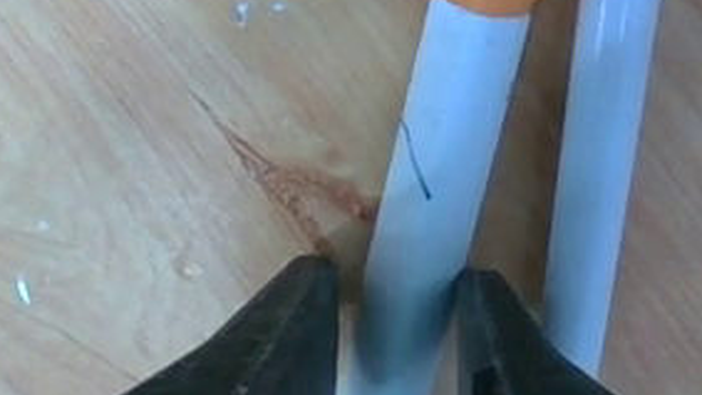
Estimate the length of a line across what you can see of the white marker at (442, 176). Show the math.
Physical size ≈ 1.3 cm
Opposite edges: (389, 163), (485, 187)
Size in the image = √((485 - 389)² + (187 - 163)²) = 99 px
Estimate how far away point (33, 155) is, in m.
0.144
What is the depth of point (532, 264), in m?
0.151
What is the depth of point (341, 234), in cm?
14.9
